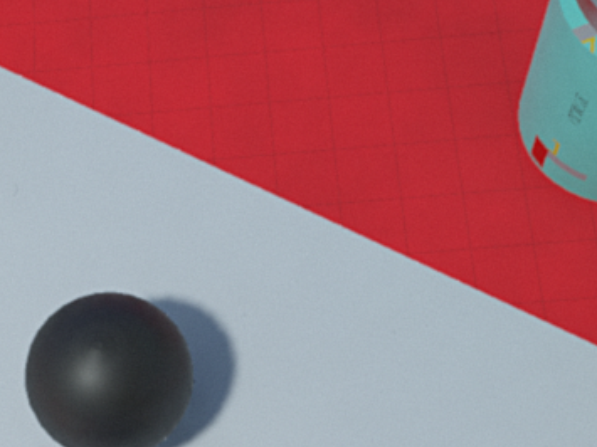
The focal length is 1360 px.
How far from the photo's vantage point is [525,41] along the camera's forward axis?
0.637 m

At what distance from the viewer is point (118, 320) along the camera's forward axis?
0.509m

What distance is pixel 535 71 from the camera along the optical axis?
0.573 meters

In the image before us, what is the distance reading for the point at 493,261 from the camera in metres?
0.590

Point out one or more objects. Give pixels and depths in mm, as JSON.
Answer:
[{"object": "ball", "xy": [108, 375], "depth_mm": 498}]

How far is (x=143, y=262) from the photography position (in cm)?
58.9

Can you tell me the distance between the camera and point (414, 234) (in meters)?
0.595
